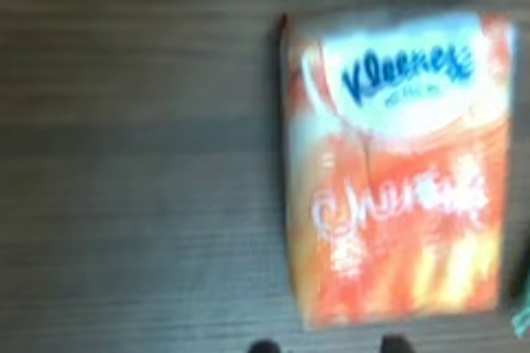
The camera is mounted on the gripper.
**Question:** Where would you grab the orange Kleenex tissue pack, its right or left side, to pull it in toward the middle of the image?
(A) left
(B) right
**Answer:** (A)

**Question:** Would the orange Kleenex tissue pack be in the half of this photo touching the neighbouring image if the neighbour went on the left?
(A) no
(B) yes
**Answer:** (A)

